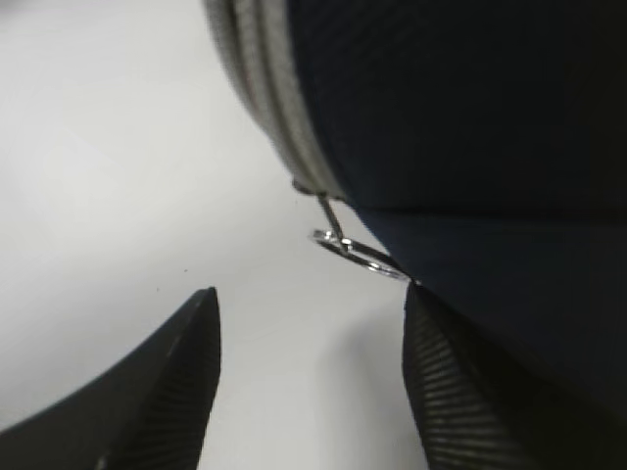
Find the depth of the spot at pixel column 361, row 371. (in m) 0.170 m, roughly.
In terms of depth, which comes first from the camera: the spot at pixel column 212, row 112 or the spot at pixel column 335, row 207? The closer one is the spot at pixel column 335, row 207.
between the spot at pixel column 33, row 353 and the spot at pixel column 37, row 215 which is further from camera The spot at pixel column 37, row 215 is farther.
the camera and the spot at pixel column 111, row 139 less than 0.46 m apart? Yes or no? yes
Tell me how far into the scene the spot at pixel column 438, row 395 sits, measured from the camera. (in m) It's 0.092 m away.
